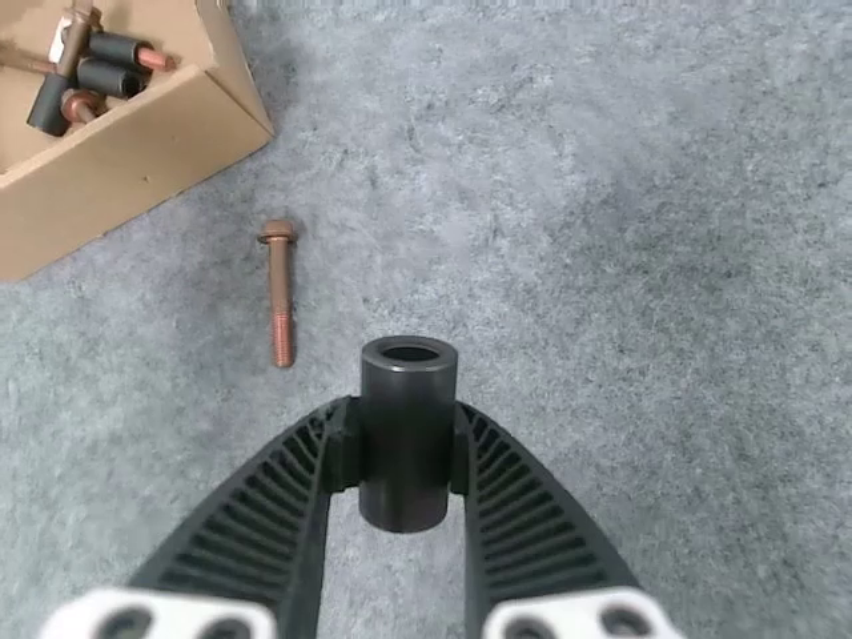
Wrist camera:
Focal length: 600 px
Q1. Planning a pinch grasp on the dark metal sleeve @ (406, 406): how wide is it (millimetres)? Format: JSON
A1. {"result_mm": 19}

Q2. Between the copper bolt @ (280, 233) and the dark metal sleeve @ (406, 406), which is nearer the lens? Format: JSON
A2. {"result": "dark metal sleeve"}

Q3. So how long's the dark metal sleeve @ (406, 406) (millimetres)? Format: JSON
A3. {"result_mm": 42}

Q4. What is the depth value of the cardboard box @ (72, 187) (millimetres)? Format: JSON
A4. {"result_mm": 299}

